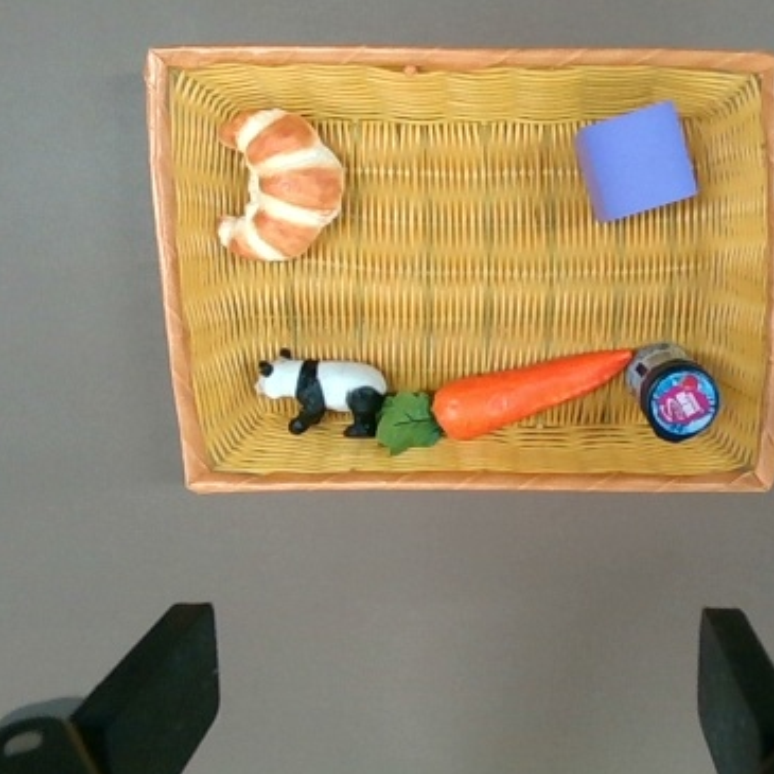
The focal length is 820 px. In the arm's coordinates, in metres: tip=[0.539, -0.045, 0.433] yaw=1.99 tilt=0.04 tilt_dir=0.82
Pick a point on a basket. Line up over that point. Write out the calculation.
Basket: at (467, 261)
Going straight down, the gripper lands at: (485, 357)
Error right in the picture ≈ -0.011 m
Error up in the picture ≈ 0.068 m
Picture right, in the arm's axes = (cos(yaw), sin(yaw)) = (cos(1.99), sin(1.99)) = (-0.407, 0.913)
Picture up, in the arm's axes = (-sin(yaw), cos(yaw)) = (-0.913, -0.407)
Move = error right × picture right + error up × picture up = -0.011 × (-0.407, 0.913) + 0.068 × (-0.913, -0.407) = (-0.058, -0.038) m
Goal = tip + move = (0.539, -0.045) + (-0.058, -0.038) = (0.481, -0.083) m
Distance to move = √((-0.058)² + (-0.038)²) = 0.069 m
Already lined up (within 0.02 m)? 0.069 ≥ 0.02, so no
